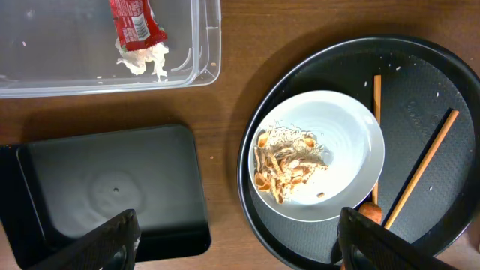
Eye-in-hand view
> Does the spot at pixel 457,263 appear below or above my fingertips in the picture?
Below.
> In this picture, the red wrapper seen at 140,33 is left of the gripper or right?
Left.
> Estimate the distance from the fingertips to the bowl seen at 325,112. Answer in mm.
269 mm.
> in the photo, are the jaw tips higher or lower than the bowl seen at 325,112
Lower.
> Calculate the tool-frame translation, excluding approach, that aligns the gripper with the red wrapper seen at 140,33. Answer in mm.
113 mm to the left, then 56 mm up.
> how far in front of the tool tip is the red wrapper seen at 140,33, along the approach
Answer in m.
0.23 m.
